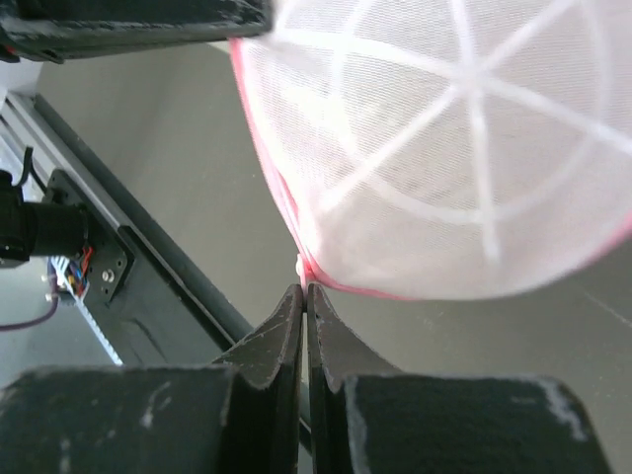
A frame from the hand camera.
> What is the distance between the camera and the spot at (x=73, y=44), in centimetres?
12.5 cm
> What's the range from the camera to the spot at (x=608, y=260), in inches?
8.5 in
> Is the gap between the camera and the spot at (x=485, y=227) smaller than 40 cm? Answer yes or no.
Yes
